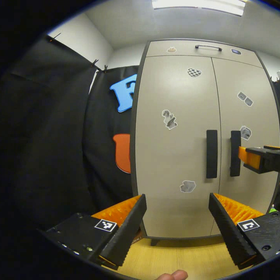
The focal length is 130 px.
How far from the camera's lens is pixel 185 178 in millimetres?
310

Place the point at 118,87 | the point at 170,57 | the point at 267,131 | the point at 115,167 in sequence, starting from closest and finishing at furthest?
the point at 267,131 → the point at 170,57 → the point at 115,167 → the point at 118,87

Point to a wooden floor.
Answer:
(182, 258)

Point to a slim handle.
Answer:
[208, 47]

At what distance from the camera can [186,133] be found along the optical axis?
314 millimetres

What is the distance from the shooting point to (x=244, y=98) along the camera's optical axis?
0.852ft

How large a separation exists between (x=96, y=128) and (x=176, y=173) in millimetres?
664

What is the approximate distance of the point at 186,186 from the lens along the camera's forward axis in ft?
1.013

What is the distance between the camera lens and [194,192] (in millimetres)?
301

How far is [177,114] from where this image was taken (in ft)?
1.058

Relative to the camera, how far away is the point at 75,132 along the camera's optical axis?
0.714 metres

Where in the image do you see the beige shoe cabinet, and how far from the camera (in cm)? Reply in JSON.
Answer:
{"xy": [174, 89], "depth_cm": 32.9}

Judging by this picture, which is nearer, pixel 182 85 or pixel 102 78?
pixel 182 85

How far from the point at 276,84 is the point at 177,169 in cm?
115.7

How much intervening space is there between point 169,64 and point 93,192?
3.024 feet

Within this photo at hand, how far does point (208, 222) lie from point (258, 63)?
739 mm

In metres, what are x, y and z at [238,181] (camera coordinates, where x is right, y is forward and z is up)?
(0.276, 0.256, -0.144)

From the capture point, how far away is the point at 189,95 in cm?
31.5

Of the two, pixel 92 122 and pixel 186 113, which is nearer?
pixel 186 113

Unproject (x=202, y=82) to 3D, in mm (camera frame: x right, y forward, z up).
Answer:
(174, 306, 203)
